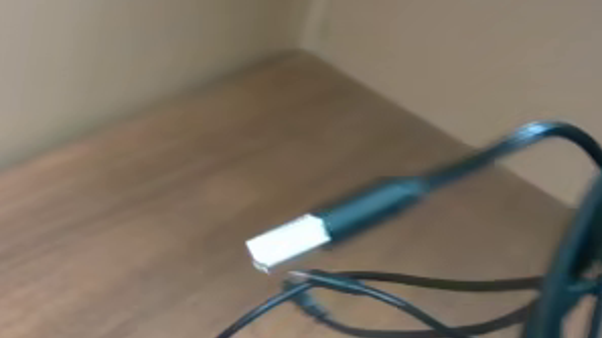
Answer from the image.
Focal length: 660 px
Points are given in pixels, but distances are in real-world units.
the spot at pixel x=576, y=122 / the spot at pixel x=453, y=154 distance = 166 millimetres
camera-to-spot at pixel x=246, y=213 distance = 710 millimetres
the spot at pixel x=171, y=118 / the spot at pixel x=325, y=90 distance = 246 millimetres
